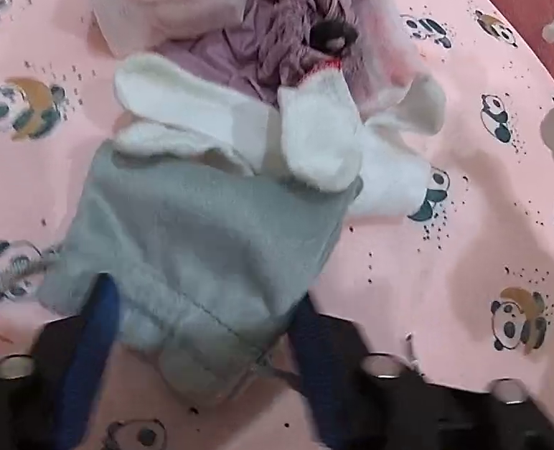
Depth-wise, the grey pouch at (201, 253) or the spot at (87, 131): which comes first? grey pouch at (201, 253)
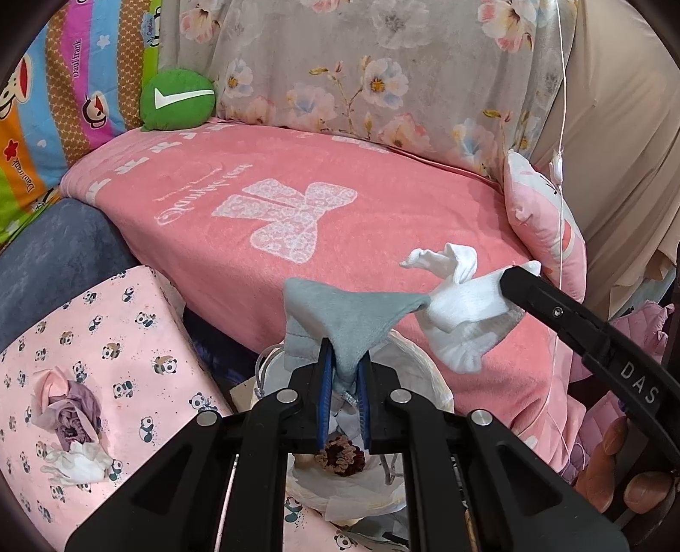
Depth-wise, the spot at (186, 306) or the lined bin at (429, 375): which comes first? lined bin at (429, 375)
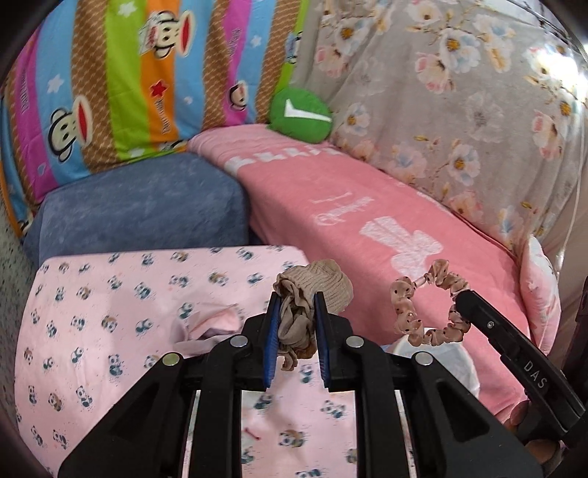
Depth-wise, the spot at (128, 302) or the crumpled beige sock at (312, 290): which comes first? crumpled beige sock at (312, 290)
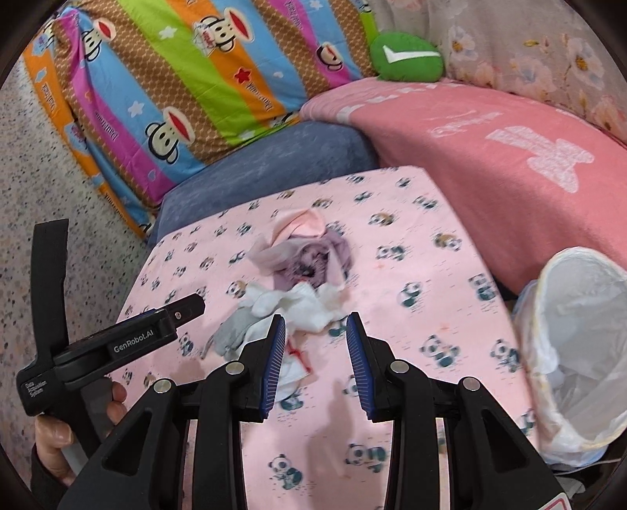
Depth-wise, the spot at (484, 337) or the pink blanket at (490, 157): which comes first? spot at (484, 337)
